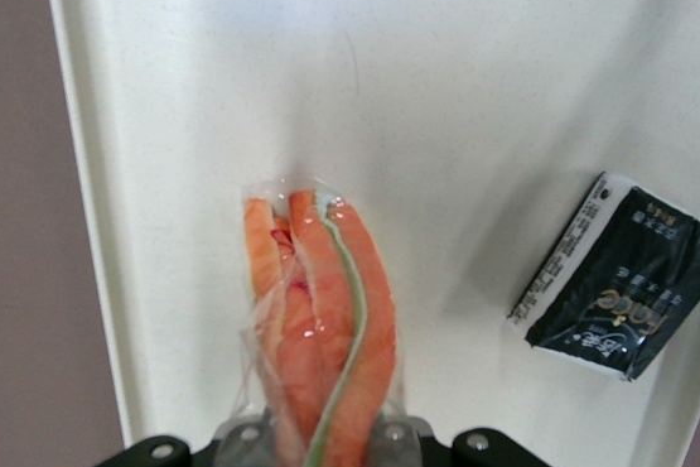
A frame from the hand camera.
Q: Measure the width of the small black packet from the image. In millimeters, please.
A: About 56 millimetres.
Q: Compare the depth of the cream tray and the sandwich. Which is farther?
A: It would be the cream tray.
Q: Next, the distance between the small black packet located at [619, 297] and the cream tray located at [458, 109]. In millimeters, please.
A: That's roughly 93 millimetres.
